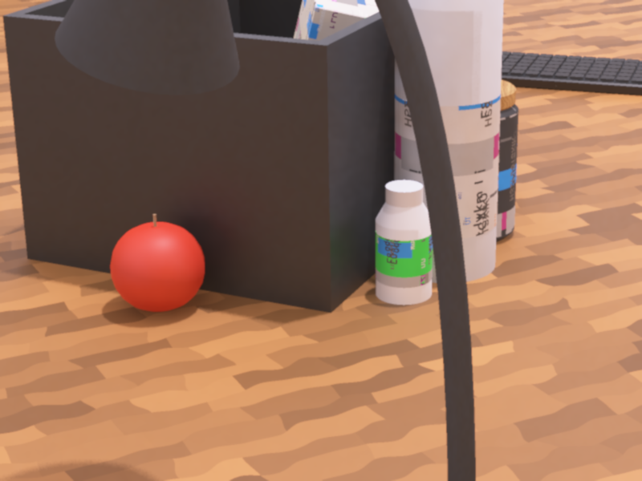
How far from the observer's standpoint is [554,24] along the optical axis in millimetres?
2094

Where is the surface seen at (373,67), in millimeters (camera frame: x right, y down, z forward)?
(43, -141, 1120)

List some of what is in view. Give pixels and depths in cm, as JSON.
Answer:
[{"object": "keyboard", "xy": [572, 73], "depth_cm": 175.2}]

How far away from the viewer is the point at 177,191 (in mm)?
1137

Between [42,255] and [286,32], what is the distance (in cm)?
41.1

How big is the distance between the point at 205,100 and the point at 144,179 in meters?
0.098

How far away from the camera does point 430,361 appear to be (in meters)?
1.026

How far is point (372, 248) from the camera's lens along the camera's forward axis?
1.174 m

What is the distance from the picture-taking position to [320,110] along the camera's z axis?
1.054 meters

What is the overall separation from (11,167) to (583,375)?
0.732 metres

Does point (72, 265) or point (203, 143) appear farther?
point (72, 265)

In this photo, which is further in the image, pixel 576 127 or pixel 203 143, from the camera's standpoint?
pixel 576 127

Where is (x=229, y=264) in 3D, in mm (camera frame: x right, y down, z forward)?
(-76, 20, 1140)

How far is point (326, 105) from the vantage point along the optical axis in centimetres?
105.0

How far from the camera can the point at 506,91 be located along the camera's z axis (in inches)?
47.56

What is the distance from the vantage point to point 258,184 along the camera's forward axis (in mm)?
1101

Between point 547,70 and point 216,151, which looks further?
point 547,70

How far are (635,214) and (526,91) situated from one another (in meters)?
0.453
